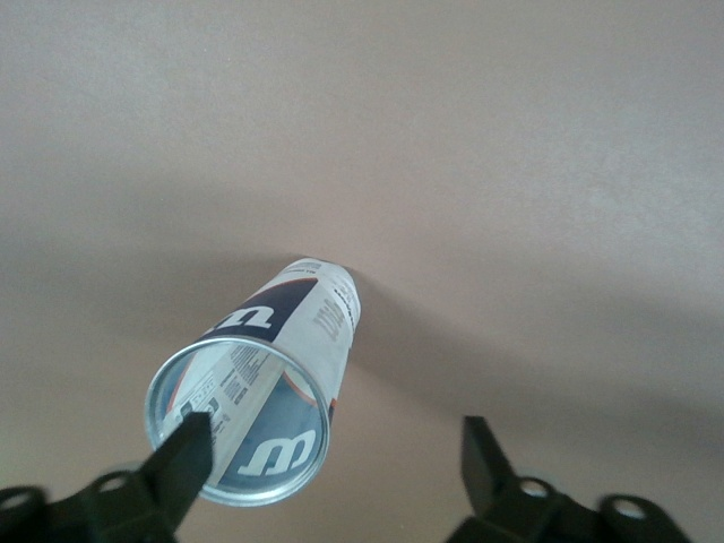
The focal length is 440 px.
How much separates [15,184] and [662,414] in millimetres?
591

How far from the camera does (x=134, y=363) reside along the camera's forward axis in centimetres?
39.9

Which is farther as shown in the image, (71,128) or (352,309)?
(71,128)

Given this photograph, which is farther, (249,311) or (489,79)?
(489,79)

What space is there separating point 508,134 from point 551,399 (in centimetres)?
22.7

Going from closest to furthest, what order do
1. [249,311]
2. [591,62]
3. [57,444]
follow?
[249,311], [591,62], [57,444]

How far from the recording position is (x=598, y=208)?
34.5 cm

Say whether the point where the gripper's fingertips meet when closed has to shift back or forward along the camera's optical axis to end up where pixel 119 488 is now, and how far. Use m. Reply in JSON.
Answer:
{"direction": "back", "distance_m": 0.060}

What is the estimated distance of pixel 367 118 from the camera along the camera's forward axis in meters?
0.34

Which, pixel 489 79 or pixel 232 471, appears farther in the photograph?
pixel 489 79

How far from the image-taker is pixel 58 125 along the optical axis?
0.36m

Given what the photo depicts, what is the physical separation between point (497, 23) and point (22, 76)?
380 mm

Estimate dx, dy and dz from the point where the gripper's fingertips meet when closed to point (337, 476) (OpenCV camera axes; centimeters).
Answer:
(-1.6, 12.5, 24.3)

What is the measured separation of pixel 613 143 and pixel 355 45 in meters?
0.21

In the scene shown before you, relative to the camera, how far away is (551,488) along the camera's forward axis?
0.11 meters

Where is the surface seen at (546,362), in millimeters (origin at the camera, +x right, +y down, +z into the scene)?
(155, 73, 372)

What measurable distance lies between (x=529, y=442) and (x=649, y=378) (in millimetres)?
115

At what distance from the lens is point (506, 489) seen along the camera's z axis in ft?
0.36

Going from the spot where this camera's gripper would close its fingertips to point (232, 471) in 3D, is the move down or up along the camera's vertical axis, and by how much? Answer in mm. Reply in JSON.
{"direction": "down", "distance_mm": 24}

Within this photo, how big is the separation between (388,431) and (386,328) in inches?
3.82

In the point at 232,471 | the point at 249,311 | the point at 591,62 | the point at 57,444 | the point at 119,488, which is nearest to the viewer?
the point at 119,488

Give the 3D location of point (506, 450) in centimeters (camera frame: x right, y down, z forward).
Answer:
(12.6, 15.6, 39.1)

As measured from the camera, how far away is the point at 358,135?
0.35 m

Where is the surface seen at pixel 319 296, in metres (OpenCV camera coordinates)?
(-0.028, 0.012, 0.265)

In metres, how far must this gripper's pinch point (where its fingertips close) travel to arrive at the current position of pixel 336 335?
0.08

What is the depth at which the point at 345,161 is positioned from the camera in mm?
351

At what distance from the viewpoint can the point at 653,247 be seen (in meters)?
0.35
